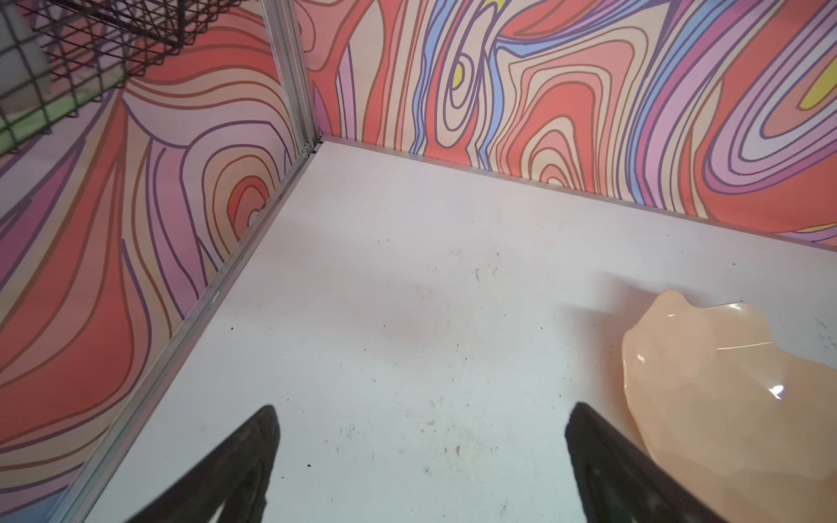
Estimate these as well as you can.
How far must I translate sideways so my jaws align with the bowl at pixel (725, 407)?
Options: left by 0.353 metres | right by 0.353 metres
right by 0.353 metres
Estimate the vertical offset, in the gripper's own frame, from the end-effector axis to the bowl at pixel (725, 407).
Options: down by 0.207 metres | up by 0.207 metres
down by 0.207 metres
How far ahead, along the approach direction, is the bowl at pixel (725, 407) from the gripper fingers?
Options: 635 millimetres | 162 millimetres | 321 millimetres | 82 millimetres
162 millimetres
